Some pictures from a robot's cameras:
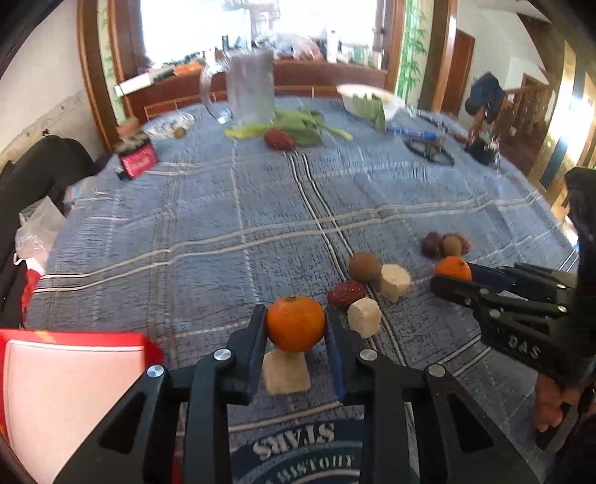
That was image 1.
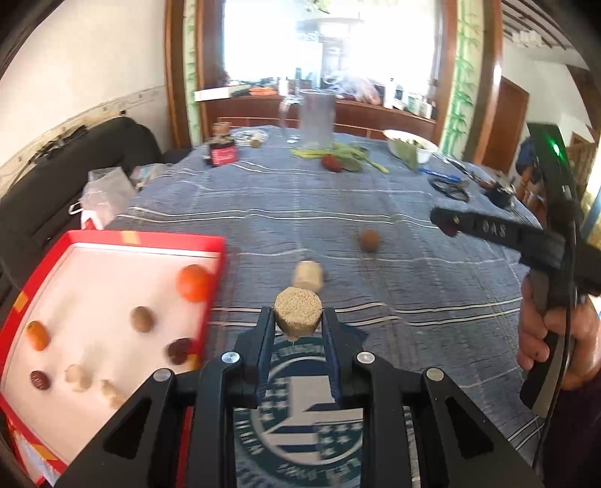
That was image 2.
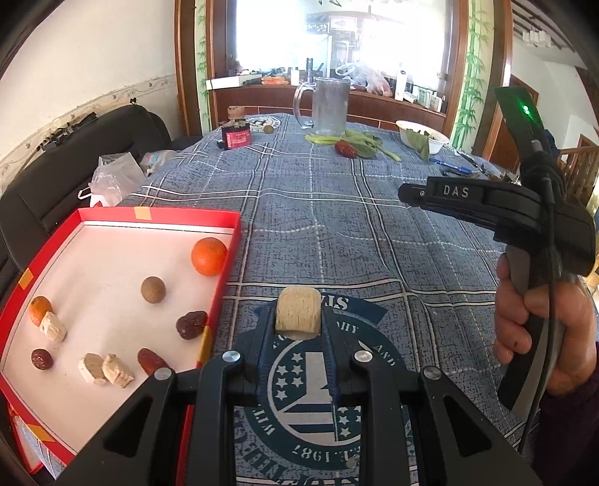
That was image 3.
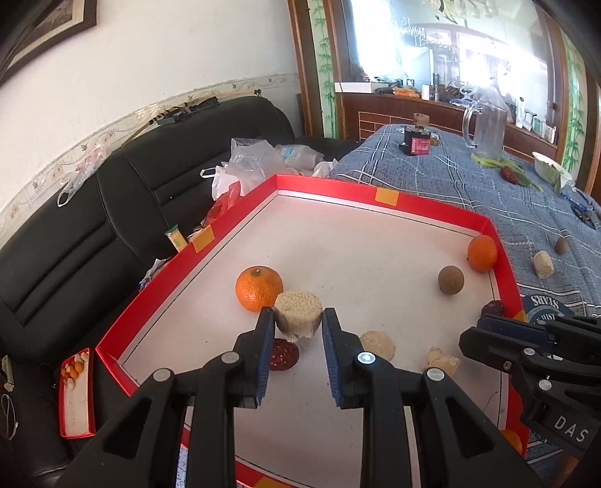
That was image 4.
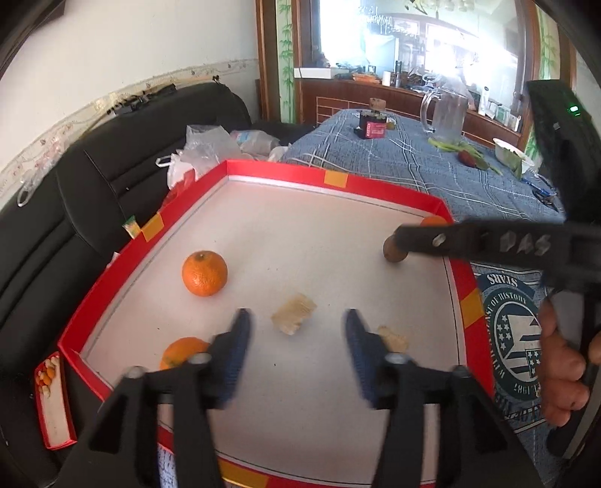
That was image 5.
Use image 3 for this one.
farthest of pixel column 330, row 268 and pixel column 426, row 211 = pixel column 426, row 211
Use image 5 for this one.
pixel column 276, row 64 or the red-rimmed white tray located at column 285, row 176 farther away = pixel column 276, row 64
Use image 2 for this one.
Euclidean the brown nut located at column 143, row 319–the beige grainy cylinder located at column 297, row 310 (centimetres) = 13.2
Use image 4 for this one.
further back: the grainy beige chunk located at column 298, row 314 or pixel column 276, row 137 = pixel column 276, row 137
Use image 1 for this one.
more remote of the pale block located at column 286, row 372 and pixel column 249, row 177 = pixel column 249, row 177
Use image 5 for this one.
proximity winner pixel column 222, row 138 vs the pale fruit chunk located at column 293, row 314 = pale fruit chunk located at column 293, row 314
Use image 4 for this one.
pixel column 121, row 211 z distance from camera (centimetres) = 63.4
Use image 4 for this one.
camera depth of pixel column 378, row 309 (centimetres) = 14.8
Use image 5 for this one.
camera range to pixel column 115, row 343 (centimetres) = 11.1
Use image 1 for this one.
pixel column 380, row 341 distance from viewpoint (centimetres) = 14.0
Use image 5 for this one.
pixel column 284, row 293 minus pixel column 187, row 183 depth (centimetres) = -40.9
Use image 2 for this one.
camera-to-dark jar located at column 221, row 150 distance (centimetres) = 39.0
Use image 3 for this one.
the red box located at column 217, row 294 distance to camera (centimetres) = 15.1
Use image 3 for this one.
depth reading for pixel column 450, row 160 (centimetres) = 46.7
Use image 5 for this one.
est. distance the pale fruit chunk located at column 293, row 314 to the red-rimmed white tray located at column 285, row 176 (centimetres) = 17.3
